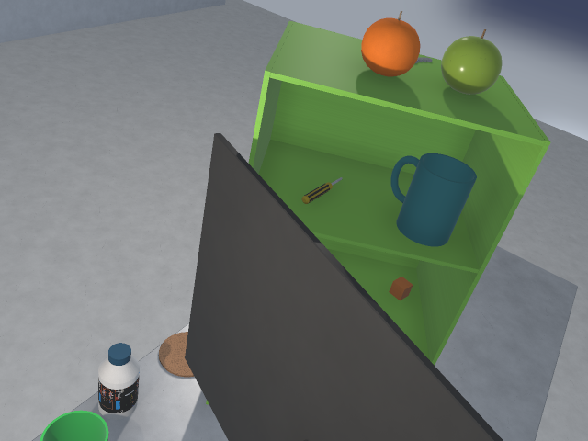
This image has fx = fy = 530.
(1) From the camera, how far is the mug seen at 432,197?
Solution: 25 inches.
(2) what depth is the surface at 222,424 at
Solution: 27 inches.
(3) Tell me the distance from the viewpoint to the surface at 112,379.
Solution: 29 inches.
